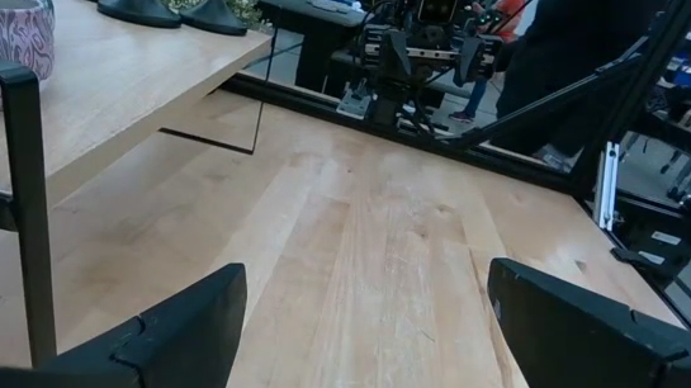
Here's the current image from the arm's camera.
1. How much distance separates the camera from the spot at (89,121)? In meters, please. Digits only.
0.153
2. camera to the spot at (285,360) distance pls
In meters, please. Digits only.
0.259
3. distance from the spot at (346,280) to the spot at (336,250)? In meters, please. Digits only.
0.044
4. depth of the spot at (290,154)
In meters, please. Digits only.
0.559
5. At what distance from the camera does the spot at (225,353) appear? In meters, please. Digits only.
0.088
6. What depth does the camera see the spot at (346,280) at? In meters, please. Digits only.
0.350
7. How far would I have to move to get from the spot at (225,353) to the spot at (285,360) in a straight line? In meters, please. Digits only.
0.186
